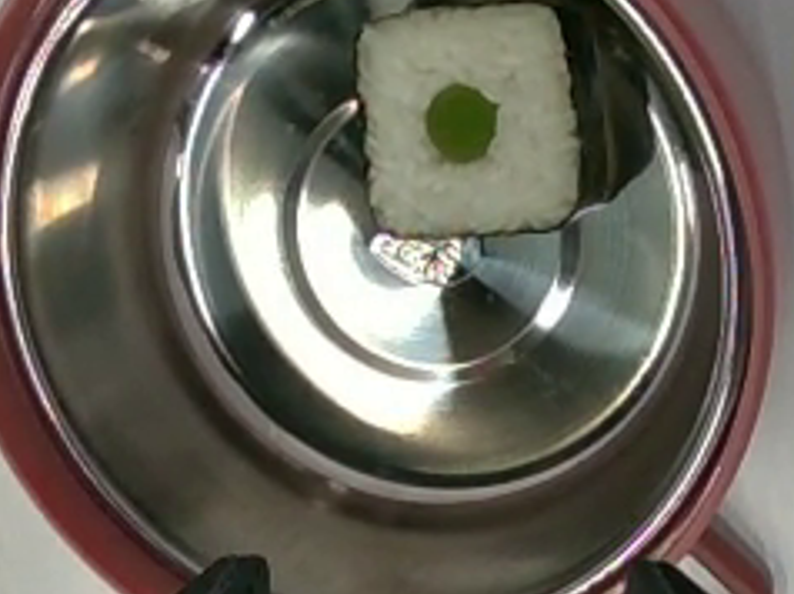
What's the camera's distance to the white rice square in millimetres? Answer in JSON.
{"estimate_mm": 230}
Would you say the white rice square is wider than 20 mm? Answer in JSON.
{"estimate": true}
